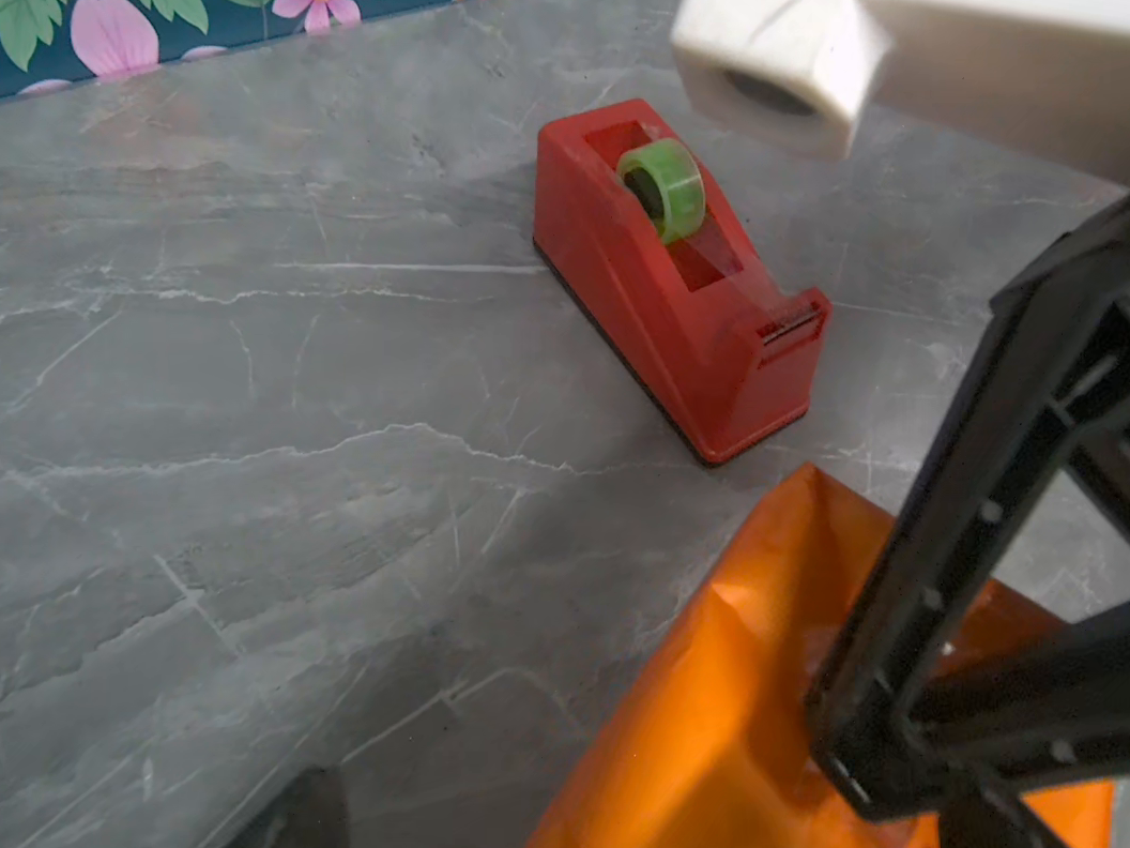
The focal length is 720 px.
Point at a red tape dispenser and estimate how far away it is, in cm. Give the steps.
Location: (639, 232)
Opposite edges: (560, 120), (796, 419)
Apparent span = √((796 − 560)² + (419 − 120)²) = 381 px
True span ≈ 16.2 cm
Depth = focal length × true span ÷ apparent span = 720 × 16.2 ÷ 381 = 30.6 cm
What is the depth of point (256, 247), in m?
0.346
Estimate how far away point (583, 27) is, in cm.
49.9
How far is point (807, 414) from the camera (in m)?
0.332
